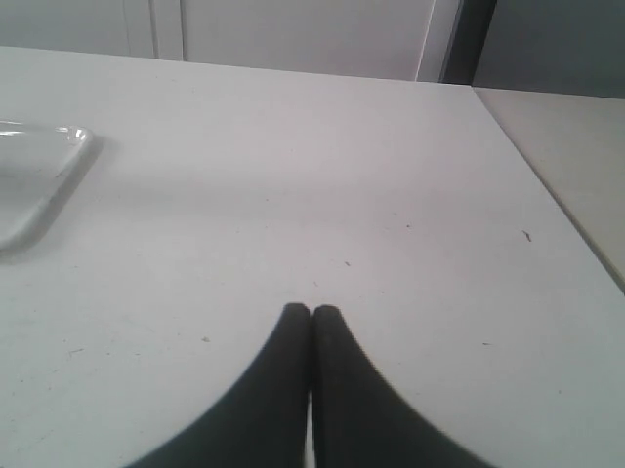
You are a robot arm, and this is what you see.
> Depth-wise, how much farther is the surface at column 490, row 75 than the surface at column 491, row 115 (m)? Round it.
0.40 meters
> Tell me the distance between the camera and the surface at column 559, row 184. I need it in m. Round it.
0.50 meters
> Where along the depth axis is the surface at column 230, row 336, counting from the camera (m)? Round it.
0.31 meters
